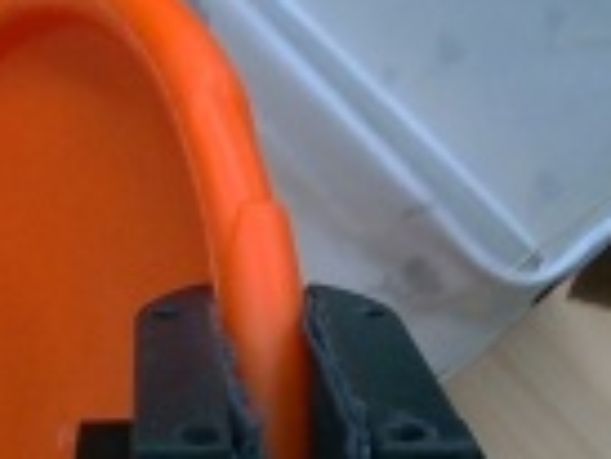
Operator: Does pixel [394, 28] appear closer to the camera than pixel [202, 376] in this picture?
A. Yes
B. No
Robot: B.
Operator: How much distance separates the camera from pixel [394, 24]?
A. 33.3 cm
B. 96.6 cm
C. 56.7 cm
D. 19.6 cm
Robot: C.
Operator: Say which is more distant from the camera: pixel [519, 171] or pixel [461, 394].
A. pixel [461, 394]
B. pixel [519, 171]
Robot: B.
